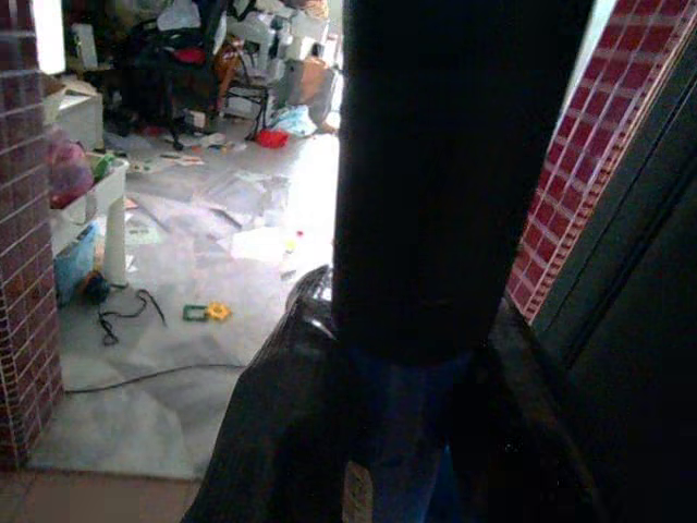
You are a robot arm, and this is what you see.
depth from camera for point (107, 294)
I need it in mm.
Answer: Roughly 1294 mm.
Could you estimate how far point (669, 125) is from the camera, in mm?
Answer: It's about 626 mm away.
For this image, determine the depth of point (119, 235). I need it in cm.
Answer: That's 128.4 cm.
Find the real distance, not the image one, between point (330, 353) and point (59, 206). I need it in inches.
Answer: I get 41.9 in.
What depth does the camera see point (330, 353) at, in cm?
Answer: 6.5 cm.
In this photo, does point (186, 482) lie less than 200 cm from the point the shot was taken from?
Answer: yes
